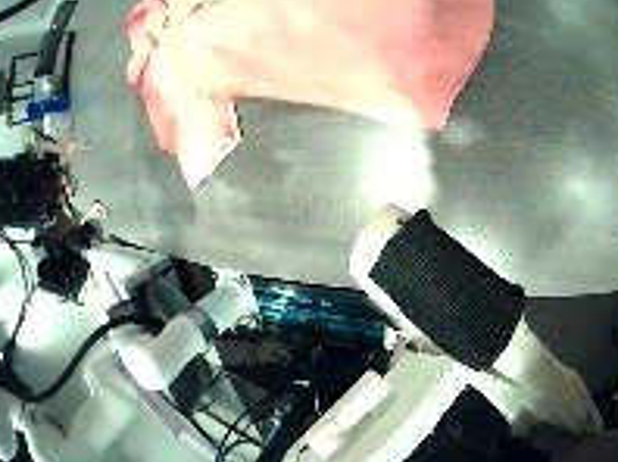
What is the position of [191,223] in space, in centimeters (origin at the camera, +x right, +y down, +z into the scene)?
(-24.0, -1.8, 45.2)

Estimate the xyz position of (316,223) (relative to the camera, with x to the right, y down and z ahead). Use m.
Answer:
(0.011, -0.011, 0.323)

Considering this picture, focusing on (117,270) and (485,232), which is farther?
(117,270)

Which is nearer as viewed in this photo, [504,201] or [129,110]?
[504,201]

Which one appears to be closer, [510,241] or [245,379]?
[510,241]

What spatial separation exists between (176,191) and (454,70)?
498 mm

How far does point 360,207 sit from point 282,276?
0.18 metres

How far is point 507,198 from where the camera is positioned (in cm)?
20.4

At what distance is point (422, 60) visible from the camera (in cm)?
19.5

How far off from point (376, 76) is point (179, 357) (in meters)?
0.56

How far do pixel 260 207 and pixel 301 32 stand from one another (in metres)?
0.25

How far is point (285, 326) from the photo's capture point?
0.56m

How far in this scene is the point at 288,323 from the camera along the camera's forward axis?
551mm

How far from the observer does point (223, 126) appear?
327 mm

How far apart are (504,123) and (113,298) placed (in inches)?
117.34

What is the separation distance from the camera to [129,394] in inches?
105.20

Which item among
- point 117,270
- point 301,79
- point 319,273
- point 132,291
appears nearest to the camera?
point 301,79

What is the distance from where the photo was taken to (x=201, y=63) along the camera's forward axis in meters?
0.30

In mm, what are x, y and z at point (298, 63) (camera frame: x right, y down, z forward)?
(-12, -207, 256)

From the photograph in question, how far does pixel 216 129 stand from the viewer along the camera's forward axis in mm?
333

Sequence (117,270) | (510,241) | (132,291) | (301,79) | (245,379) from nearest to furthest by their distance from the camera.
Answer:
(510,241) < (301,79) < (245,379) < (132,291) < (117,270)

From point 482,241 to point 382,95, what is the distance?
0.20 m

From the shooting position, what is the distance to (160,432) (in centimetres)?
275.6
